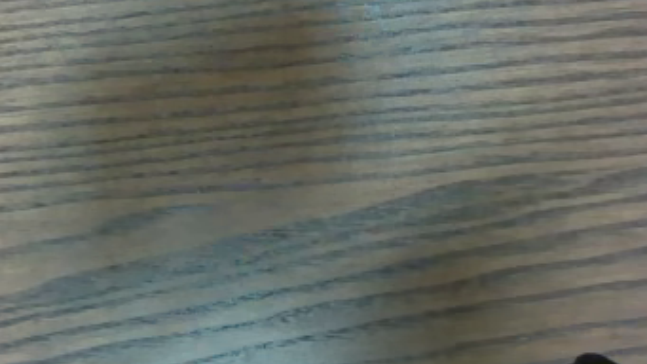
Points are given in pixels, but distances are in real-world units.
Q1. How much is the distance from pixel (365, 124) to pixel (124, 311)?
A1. 8.6cm

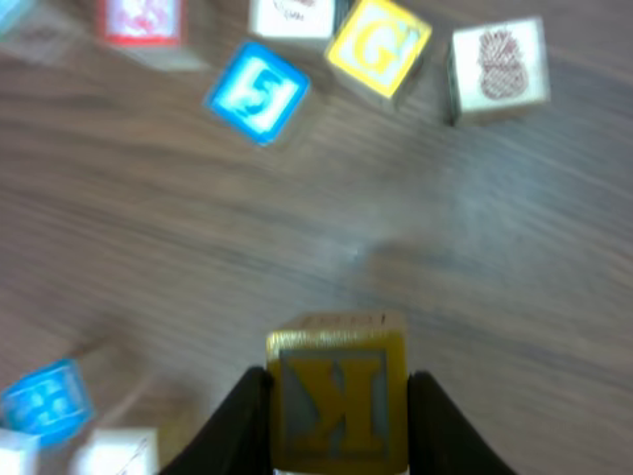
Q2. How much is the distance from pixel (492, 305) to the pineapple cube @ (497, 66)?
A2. 9.6cm

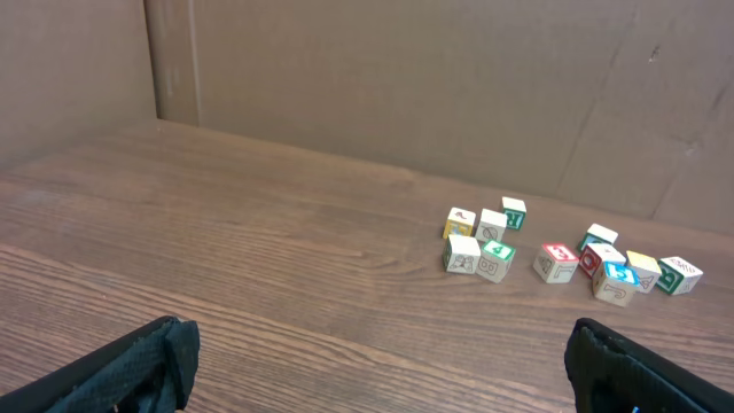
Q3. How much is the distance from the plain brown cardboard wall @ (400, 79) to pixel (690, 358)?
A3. 48.5cm

